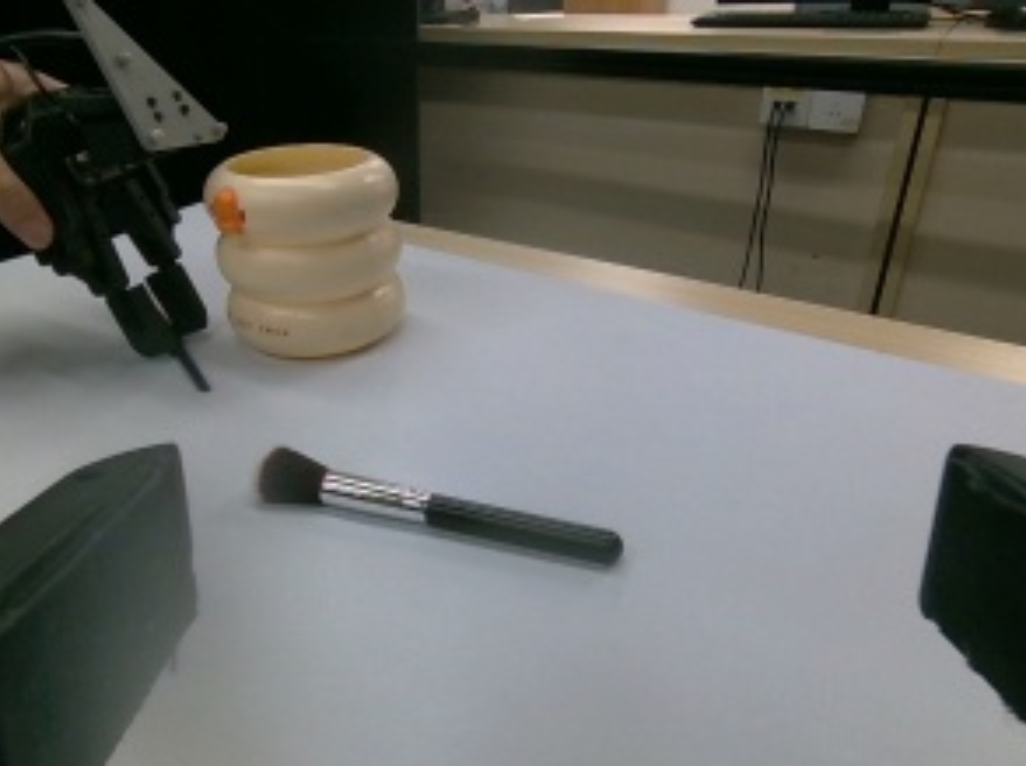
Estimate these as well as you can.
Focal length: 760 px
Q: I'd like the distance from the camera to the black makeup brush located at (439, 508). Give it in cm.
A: Roughly 28.8 centimetres from the viewpoint.
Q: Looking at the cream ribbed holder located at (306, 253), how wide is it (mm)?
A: The cream ribbed holder located at (306, 253): about 96 millimetres.
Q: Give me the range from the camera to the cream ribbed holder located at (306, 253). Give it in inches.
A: Roughly 15.2 inches from the viewpoint.
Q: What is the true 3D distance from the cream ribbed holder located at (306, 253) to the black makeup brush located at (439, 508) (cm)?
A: ~17.0 centimetres
